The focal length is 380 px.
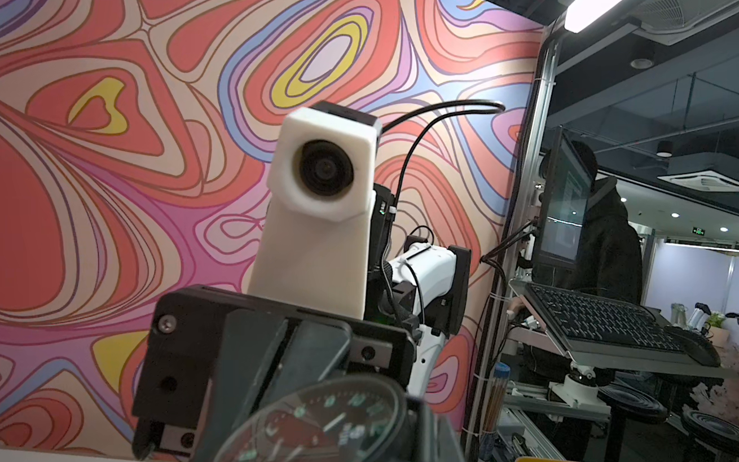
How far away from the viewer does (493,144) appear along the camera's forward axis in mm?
777

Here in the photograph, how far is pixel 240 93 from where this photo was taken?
2.407 ft

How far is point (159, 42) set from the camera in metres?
0.724

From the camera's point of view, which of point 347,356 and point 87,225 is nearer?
point 347,356

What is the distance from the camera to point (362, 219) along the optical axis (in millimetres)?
164

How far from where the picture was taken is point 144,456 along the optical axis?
0.519ft

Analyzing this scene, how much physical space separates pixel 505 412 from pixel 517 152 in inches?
28.65

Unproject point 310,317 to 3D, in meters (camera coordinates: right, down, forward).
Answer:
(-0.023, 0.034, 0.165)

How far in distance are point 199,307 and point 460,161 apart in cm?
67.8

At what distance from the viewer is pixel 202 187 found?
2.423 ft

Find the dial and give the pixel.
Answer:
(309, 445)

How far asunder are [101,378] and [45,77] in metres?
0.492

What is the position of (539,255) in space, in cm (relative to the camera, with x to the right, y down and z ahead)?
(28.7, 3.9, 60.3)

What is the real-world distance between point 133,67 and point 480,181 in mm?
669

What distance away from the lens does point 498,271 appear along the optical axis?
0.777 metres

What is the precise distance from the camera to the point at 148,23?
722 millimetres

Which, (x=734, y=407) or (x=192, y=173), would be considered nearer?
(x=192, y=173)

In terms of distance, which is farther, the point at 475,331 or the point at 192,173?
the point at 475,331
